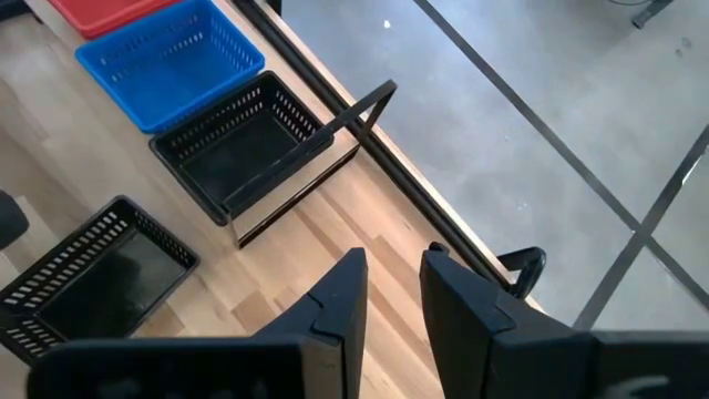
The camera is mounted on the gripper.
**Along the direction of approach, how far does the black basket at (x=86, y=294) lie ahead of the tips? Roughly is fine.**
22 centimetres.

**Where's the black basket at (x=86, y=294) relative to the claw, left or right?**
Left.

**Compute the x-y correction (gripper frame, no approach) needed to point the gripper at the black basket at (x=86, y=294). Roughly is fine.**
Left: 31 centimetres, down: 17 centimetres.

